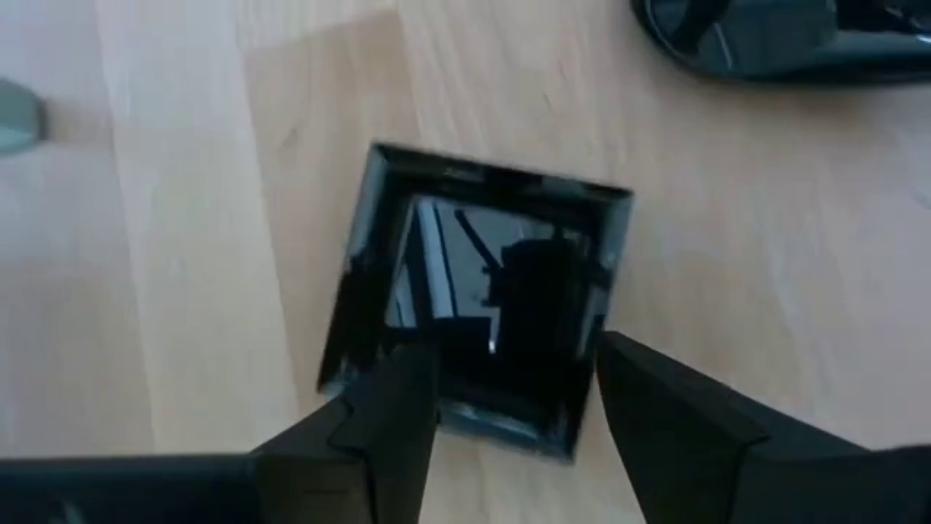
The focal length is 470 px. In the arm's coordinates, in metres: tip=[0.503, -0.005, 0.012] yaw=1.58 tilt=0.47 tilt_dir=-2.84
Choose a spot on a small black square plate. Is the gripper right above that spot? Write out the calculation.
Small black square plate: pixel (480, 284)
Where the gripper would land: (514, 347)
Error right in the picture ≈ -0.008 m
Error up in the picture ≈ 0.015 m
Picture right, in the arm's axes = (cos(yaw), sin(yaw)) = (cos(1.58), sin(1.58)) = (-0.009, 1.000)
Picture up, in the arm's axes = (-sin(yaw), cos(yaw)) = (-1.000, -0.009)
Move = error right × picture right + error up × picture up = -0.008 × (-0.009, 1.000) + 0.015 × (-1.000, -0.009) = (-0.015, -0.008) m
Goal = tip + move = (0.503, -0.005) + (-0.015, -0.008) = (0.488, -0.013) m
Length of the move = √((-0.015)² + (-0.008)²) = 0.017 m
Lined up (within 0.02 m)? 0.017 < 0.02, so yes
